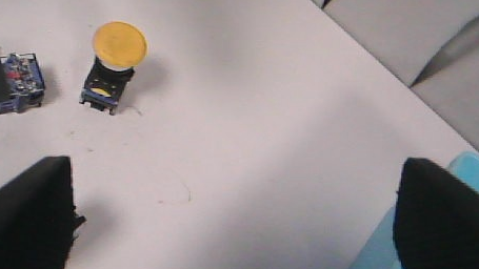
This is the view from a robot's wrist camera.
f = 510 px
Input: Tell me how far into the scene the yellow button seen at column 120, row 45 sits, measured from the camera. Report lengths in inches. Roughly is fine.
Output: 14 inches
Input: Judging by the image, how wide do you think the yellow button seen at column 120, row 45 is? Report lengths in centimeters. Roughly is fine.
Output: 4 centimeters
